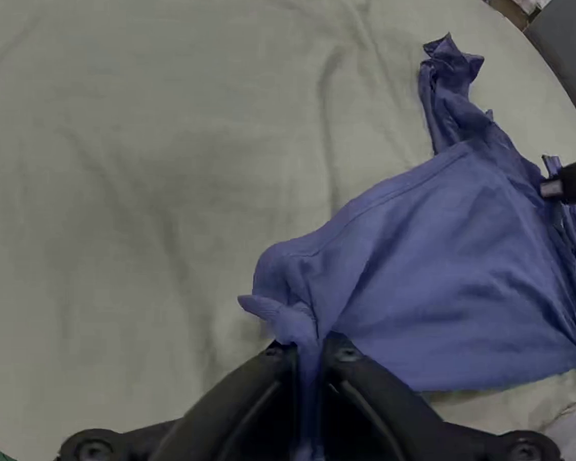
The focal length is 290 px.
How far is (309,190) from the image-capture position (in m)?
0.23

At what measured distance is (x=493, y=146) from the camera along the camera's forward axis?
0.967 ft

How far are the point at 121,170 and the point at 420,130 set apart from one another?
0.30m

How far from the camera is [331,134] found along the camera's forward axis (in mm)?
257

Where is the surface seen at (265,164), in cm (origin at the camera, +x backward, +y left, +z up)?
(-22.8, 1.8, 5.3)

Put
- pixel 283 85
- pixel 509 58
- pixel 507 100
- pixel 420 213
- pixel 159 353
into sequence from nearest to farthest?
pixel 159 353
pixel 420 213
pixel 283 85
pixel 507 100
pixel 509 58

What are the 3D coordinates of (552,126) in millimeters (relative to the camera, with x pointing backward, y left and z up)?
(-476, -636, 240)

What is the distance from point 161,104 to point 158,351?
7.68 inches

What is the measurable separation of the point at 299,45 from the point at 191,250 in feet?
0.86

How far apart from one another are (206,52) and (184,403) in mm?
307

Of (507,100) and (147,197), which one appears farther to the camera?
(507,100)

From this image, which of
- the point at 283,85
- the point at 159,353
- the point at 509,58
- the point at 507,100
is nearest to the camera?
the point at 159,353

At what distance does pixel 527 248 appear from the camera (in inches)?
8.24

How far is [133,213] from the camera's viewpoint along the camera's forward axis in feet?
0.61

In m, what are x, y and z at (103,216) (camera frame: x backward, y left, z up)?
(-0.181, 0.130, 0.008)

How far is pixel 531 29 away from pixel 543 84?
662 mm

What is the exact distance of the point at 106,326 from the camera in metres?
0.16

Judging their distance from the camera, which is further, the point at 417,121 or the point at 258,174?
the point at 417,121

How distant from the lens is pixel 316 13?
13.18 inches

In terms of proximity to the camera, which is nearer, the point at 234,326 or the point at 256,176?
the point at 234,326

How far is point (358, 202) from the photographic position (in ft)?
0.72

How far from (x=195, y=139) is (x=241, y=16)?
20.2 centimetres

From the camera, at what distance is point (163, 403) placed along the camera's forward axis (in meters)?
0.15
